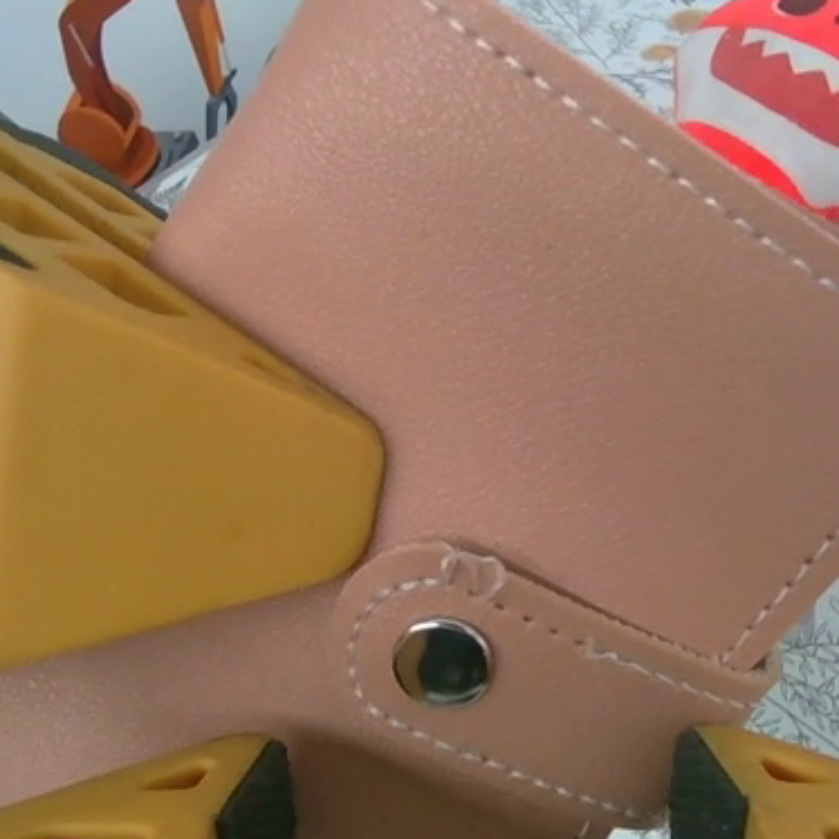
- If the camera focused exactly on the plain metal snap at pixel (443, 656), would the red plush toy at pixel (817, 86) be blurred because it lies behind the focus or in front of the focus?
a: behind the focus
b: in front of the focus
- a: behind the focus
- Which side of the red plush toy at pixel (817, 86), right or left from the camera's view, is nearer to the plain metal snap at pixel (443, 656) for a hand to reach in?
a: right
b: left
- b: left
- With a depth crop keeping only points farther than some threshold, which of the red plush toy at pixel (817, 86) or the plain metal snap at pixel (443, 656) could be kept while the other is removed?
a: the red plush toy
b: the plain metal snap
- a: the red plush toy
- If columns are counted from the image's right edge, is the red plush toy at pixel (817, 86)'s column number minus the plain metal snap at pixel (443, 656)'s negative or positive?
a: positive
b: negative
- b: negative
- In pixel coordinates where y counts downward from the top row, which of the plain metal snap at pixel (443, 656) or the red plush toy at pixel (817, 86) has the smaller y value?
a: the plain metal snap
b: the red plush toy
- b: the red plush toy
